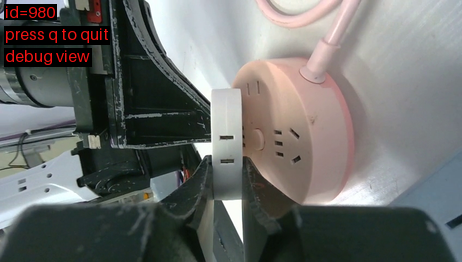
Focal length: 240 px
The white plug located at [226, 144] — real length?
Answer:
Maybe 2.4 inches.
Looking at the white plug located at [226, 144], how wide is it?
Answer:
Probably around 0.6 inches.
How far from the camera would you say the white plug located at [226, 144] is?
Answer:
Around 5.0 inches.
